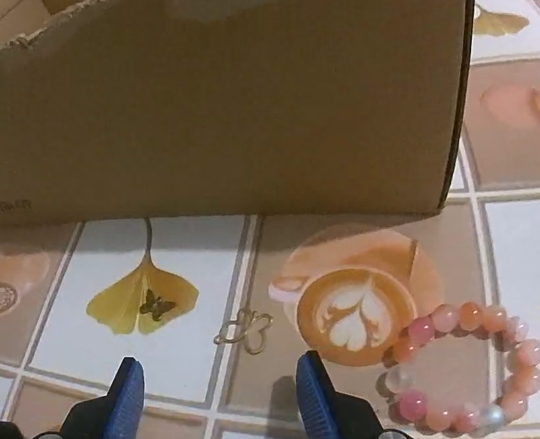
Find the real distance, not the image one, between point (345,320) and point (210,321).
about 5.2 cm
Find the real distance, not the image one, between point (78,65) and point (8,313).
about 13.7 cm
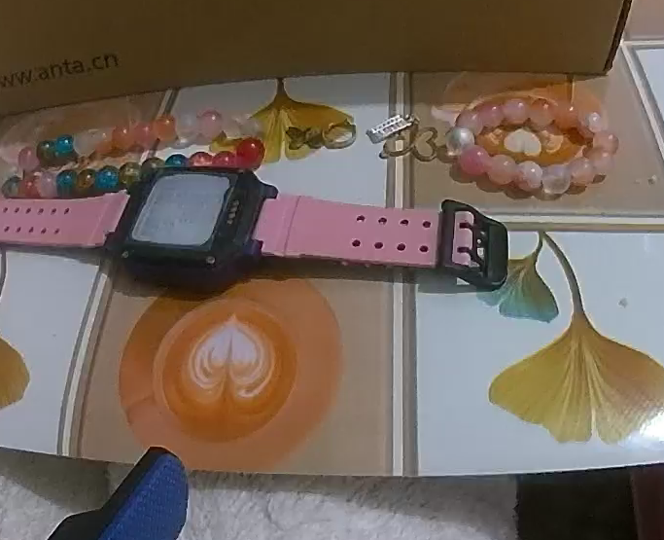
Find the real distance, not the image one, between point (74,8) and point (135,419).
about 17.4 cm
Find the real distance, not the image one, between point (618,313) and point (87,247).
about 17.9 cm
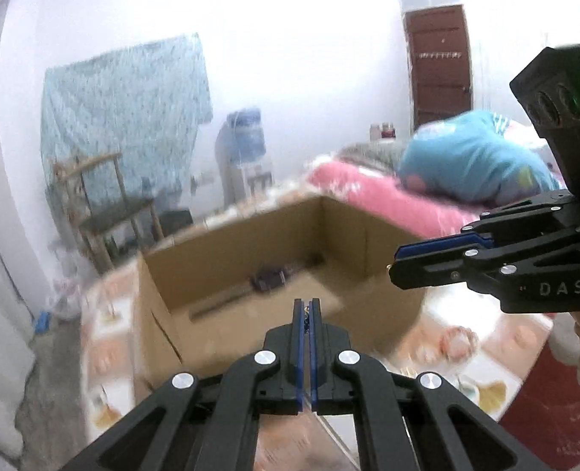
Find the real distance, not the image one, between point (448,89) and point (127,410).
about 322.1 cm
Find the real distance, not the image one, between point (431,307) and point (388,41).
about 307.2 cm
